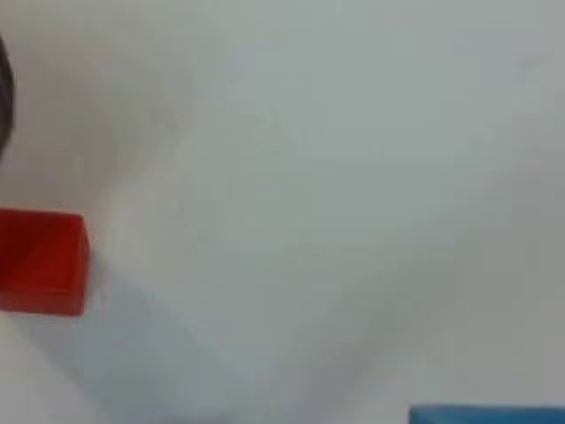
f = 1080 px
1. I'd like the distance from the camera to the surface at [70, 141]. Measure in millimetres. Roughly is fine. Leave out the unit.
408
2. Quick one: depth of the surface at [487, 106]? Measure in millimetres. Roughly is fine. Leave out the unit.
428
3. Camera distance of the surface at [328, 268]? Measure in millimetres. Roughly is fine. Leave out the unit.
397
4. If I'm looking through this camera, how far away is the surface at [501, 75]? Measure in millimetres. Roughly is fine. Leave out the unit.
434
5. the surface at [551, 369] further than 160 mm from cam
Yes
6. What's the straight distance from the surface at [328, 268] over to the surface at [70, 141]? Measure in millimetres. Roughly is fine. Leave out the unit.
108
